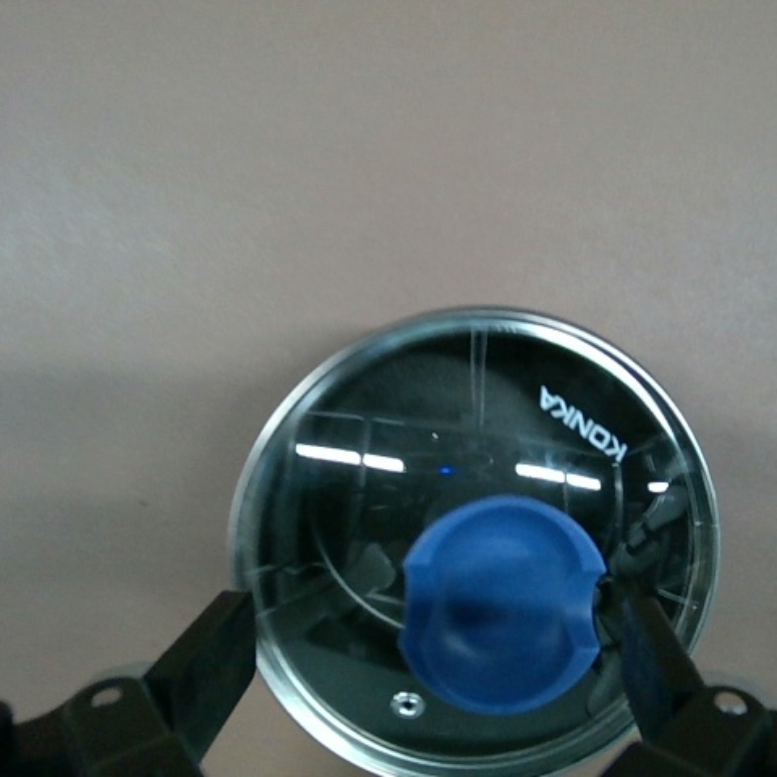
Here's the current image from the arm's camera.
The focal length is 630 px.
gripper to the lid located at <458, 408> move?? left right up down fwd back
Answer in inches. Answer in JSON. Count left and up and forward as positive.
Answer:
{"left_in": -0.1, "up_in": 2.1, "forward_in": 2.3}
